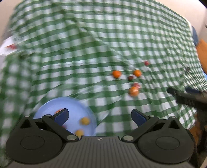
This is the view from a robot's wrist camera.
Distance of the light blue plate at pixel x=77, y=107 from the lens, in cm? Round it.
30
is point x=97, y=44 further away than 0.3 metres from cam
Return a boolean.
True
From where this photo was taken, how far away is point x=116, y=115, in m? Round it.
0.31
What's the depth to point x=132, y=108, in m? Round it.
0.33
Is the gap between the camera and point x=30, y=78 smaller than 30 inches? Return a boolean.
True
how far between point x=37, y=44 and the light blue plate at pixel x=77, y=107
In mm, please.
415
